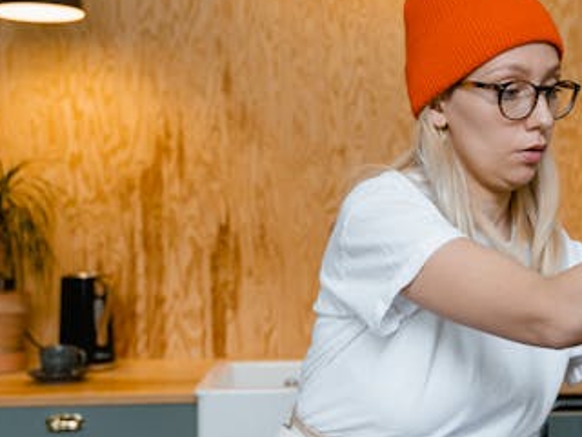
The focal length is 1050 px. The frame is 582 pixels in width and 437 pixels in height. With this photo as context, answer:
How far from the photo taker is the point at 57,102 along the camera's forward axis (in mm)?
3473

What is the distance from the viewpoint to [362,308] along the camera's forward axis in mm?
1516

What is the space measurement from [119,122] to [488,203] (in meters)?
1.99

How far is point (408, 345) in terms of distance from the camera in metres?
1.61

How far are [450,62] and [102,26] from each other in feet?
6.82

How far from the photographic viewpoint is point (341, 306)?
5.44ft

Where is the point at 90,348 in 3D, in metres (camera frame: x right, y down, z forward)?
(-0.60, 0.39, 3.25)

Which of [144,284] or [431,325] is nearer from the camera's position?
[431,325]

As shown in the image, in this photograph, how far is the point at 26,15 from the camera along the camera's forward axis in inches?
122

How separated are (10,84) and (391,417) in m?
2.26

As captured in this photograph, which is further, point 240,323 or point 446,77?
point 240,323

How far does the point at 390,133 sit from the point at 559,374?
6.17 feet

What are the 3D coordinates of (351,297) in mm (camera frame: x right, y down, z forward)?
(90, 116, 1542)

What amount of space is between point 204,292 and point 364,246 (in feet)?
6.59

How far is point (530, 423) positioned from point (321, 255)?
1817mm

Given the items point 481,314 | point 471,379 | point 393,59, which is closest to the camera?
point 481,314

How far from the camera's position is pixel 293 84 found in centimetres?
346

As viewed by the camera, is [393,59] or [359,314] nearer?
[359,314]

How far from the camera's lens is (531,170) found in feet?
5.29

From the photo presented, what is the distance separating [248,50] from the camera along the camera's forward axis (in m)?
3.46

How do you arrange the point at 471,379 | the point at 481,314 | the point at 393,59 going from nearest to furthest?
1. the point at 481,314
2. the point at 471,379
3. the point at 393,59

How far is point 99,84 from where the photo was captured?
137 inches

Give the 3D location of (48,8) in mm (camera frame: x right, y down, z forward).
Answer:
(-671, -586, 3064)
